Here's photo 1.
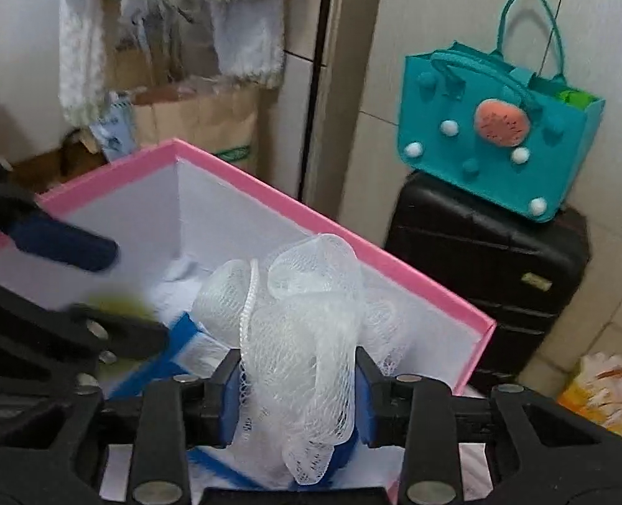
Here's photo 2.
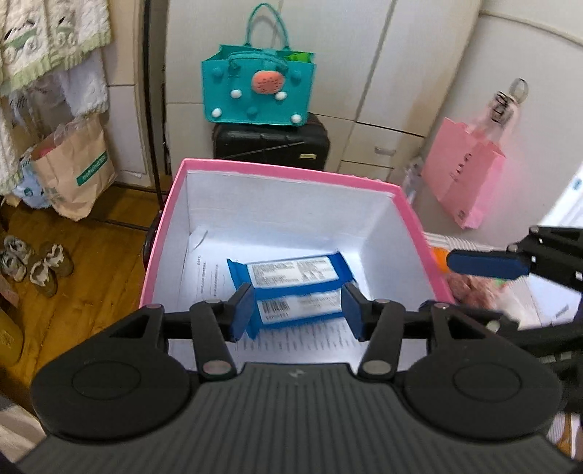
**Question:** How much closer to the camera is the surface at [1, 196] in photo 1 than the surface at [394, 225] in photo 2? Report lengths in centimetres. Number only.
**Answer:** 10.5

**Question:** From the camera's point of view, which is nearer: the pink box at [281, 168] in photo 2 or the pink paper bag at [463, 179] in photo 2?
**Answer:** pink box

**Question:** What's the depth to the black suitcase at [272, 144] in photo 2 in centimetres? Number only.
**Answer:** 75.6

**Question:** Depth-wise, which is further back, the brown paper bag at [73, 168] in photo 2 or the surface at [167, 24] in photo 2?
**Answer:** brown paper bag at [73, 168] in photo 2

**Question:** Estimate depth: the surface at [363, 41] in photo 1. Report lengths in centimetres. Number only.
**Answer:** 103.0

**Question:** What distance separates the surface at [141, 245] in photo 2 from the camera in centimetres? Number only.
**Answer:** 99.9

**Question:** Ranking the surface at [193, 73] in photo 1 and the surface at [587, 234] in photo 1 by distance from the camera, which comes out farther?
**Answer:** surface at [193, 73] in photo 1

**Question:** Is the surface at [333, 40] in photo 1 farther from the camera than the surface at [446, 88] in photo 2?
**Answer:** Yep.

